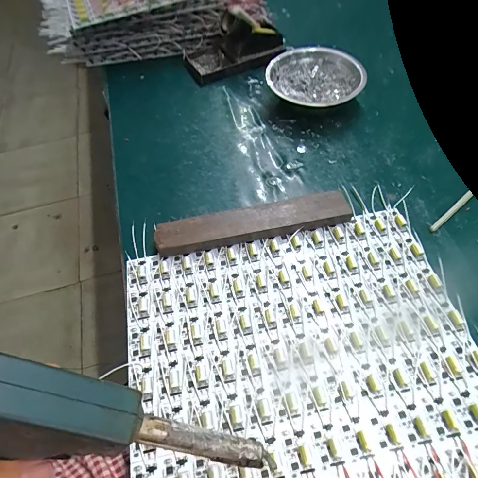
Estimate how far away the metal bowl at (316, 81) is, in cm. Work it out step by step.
Opposite edges: (264, 76), (367, 76)
Physical span ≈ 13.6 cm
Span in the image = 367 - 264 = 103 px
Focal length ≈ 320 px
Depth = focal length * physical span / span in the image = 320 * 13.6 / 103 = 42.3 cm
